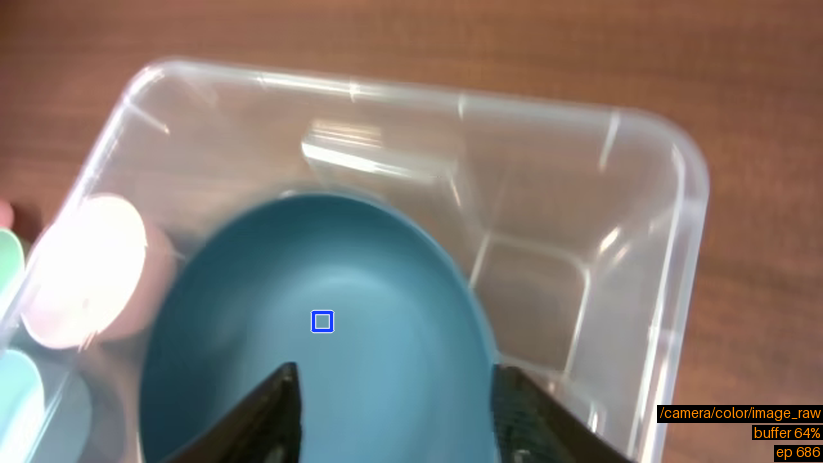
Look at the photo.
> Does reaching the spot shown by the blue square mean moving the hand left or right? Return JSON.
{"result": "left"}
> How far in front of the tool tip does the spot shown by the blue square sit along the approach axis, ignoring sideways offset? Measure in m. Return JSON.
{"result_m": 0.145}
